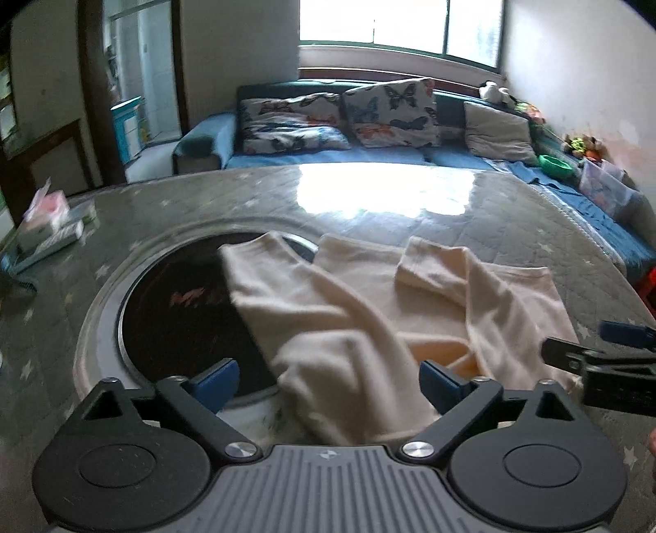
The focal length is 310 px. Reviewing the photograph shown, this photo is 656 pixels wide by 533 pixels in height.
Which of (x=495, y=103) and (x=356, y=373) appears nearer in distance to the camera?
(x=356, y=373)

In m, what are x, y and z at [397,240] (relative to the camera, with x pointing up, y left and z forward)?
(0.060, -0.083, 0.366)

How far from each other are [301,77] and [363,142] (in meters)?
0.84

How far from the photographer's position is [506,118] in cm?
173.7

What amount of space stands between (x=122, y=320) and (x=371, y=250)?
0.28m

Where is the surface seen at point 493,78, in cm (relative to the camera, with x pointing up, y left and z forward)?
(212.6, -164.6, 219.0)

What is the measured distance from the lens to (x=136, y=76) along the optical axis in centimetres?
266.8

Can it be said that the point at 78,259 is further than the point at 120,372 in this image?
Yes

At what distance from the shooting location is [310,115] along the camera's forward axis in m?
1.64

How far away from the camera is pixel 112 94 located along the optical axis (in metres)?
2.36

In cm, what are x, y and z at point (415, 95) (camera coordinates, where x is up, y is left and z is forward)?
(125.7, -55.1, 164.0)

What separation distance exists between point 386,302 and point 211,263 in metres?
0.20

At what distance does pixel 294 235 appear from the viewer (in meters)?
0.37

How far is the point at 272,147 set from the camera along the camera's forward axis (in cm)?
150.4

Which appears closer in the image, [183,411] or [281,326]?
[183,411]

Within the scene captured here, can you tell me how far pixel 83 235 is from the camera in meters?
0.38

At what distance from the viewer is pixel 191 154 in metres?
1.15

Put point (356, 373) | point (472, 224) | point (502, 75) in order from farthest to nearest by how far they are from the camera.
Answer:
point (502, 75) → point (472, 224) → point (356, 373)

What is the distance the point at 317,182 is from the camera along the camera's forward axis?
486mm

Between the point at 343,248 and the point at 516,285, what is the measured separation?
0.675 feet

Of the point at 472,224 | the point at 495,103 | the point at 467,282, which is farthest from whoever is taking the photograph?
the point at 495,103

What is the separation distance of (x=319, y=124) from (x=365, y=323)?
1.75 meters

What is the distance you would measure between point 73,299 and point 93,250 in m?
0.10
